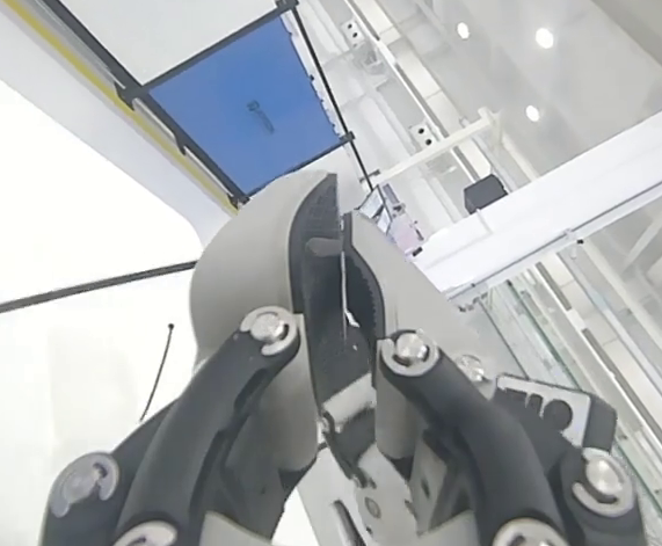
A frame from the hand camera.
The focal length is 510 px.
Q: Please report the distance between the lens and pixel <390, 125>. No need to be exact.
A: ~4.91 m
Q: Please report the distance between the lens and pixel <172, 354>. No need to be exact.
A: ~0.53 m
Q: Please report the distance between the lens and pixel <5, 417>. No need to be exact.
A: ~0.32 m
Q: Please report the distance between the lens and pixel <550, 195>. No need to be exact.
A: ~3.37 m
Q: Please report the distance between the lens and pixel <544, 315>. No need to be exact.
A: ~5.03 m
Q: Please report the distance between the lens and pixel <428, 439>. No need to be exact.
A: ~0.09 m
